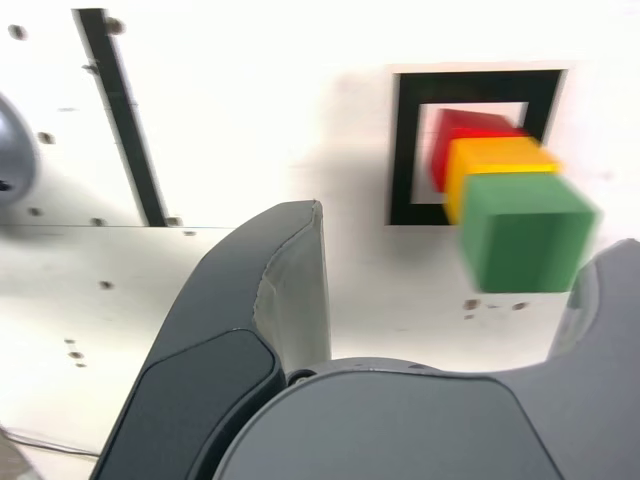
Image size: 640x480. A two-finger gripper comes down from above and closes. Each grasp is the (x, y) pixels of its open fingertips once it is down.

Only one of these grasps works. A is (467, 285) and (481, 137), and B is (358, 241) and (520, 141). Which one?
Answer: A

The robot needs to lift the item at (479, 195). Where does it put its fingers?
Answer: [[445, 260], [576, 159]]

